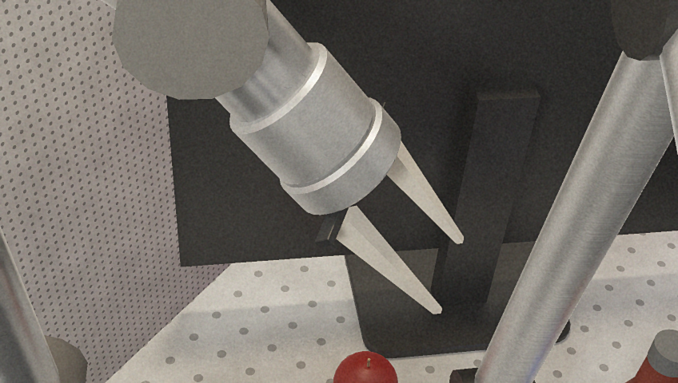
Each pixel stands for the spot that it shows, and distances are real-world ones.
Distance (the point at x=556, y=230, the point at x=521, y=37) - 26.4 centimetres
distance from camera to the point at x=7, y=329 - 57.7 centimetres
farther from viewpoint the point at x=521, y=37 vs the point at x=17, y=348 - the point at x=521, y=37
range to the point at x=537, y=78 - 79.5 centimetres
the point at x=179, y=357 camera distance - 89.4 centimetres
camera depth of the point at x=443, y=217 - 61.8 centimetres
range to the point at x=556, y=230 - 54.8 centimetres
